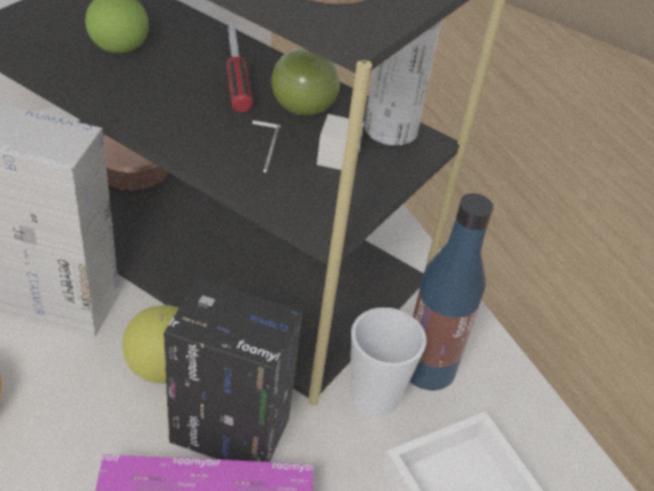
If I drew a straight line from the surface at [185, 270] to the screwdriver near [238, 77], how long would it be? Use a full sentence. A straight line from the surface at [185, 270] to the screwdriver near [238, 77] would be 8.9 in long.
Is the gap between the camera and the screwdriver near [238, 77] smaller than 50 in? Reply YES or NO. YES
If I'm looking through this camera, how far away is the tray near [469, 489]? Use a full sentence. The camera is separated from the tray near [469, 489] by 32.0 in.
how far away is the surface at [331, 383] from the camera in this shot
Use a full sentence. As far as I can tell, the surface at [331, 383] is 35.1 in from the camera.
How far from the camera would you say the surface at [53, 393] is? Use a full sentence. Looking through the camera, the surface at [53, 393] is about 33.5 in away.
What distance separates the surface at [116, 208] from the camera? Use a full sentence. The distance from the camera to the surface at [116, 208] is 40.5 in.
